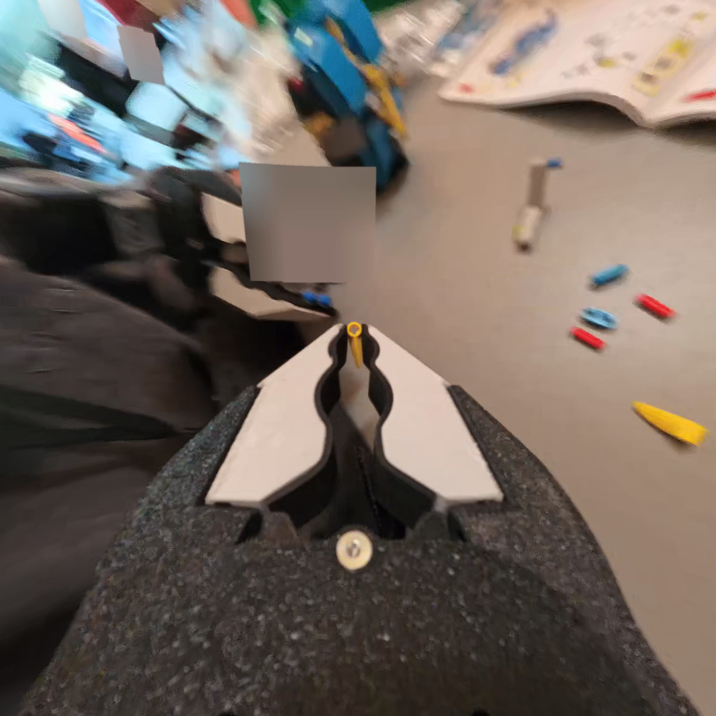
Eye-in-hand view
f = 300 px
Estimate depth: the point at x=450, y=505. 6.2 cm
From the camera, how far is the point at x=668, y=217? 16.0 cm
Depth reading at the point at x=298, y=386? 9.4 cm
Is the point at x=196, y=60 less than 200 cm from the camera? (Y/N) Y
